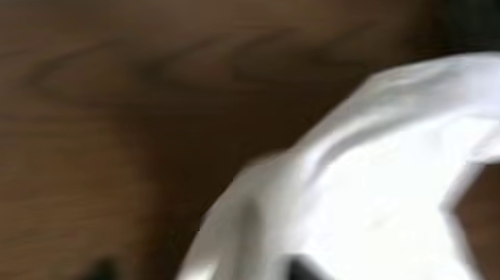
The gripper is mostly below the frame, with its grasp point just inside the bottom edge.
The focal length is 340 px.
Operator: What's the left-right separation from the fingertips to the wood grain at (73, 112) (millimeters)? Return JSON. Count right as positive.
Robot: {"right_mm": -122}
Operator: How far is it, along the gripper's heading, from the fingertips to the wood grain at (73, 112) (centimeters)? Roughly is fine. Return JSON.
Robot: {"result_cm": 23}
